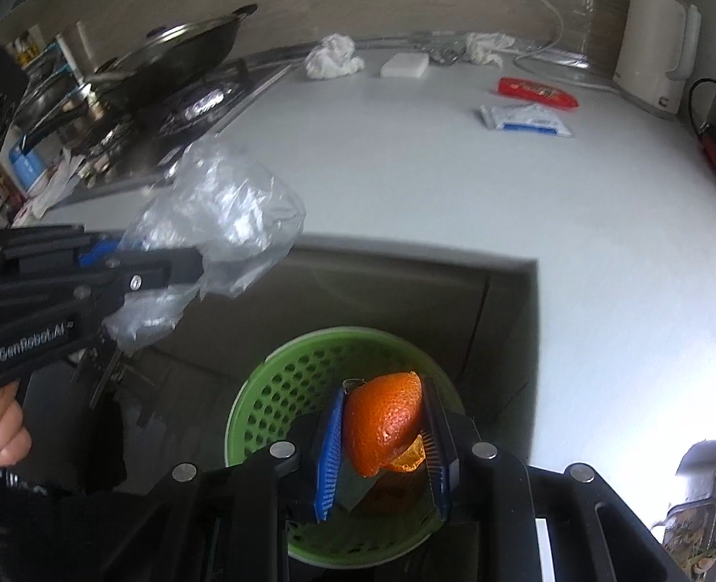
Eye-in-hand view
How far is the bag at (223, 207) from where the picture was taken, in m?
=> 0.121 m.
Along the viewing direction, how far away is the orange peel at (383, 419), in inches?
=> 3.8 in.
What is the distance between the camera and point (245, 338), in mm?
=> 562 mm.
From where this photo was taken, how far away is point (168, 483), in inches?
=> 2.4 in.
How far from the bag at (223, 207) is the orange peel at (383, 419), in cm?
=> 10.0 cm.
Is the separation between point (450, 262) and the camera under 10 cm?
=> No.
